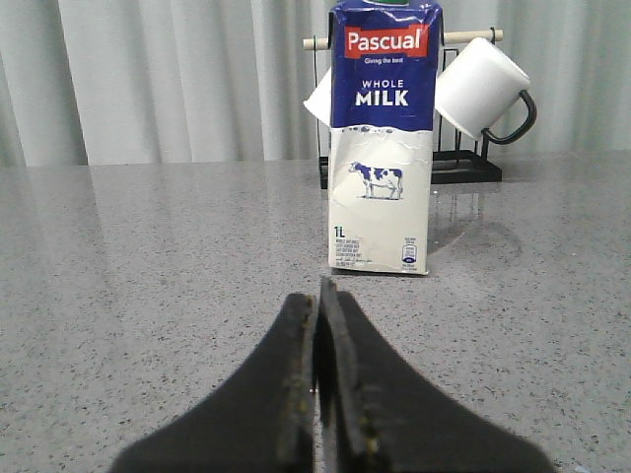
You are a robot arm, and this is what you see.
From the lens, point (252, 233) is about 19 inches away.
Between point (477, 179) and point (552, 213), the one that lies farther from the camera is point (477, 179).
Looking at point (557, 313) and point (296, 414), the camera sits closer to point (296, 414).
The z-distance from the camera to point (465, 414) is 3 inches.
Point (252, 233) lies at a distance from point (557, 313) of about 11 inches.
